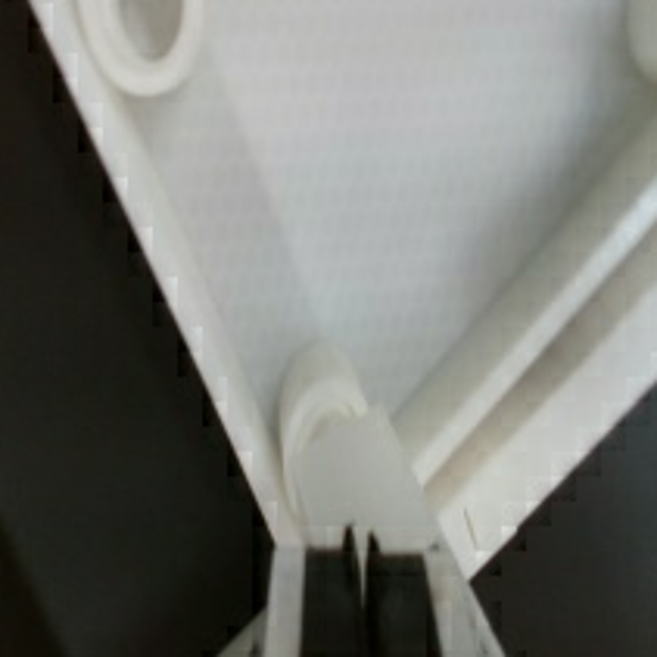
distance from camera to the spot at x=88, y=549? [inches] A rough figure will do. 8in.
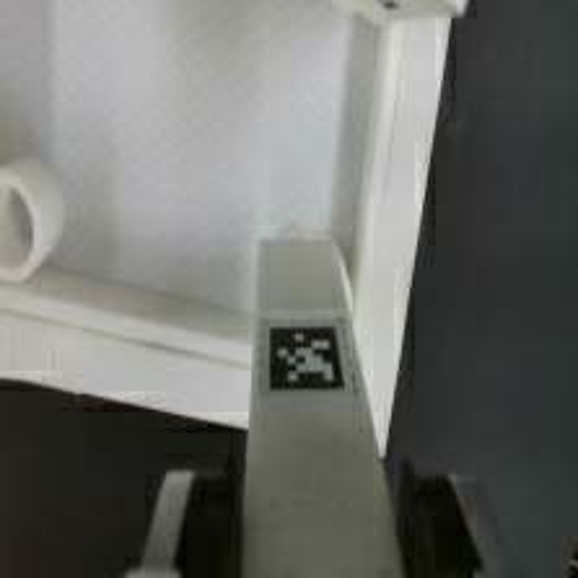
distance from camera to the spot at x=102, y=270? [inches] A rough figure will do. 10in.
